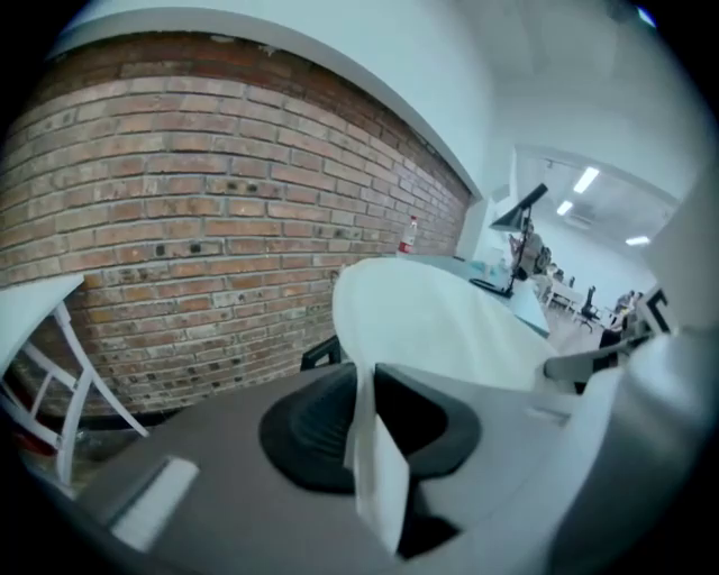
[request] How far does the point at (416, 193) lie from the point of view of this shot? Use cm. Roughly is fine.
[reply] It's 90 cm away.
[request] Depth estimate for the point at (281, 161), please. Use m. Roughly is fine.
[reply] 0.43 m.
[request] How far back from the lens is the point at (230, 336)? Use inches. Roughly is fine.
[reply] Roughly 21 in from the viewpoint.
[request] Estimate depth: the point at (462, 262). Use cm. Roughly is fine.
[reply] I'd estimate 133 cm.
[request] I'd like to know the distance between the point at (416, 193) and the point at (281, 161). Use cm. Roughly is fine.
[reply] The distance is about 75 cm.
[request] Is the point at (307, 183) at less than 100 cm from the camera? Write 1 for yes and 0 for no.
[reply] 1
